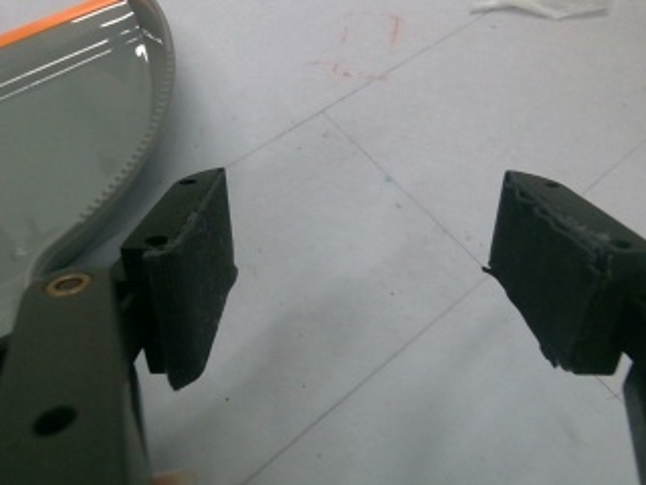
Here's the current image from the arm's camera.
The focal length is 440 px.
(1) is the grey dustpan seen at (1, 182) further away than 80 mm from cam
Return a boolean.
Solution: True
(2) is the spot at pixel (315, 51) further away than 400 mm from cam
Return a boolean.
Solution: False
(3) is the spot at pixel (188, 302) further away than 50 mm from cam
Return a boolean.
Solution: True
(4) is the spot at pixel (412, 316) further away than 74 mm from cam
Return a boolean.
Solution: True
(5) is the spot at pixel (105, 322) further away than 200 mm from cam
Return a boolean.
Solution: False
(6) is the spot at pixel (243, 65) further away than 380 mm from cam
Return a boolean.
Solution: False
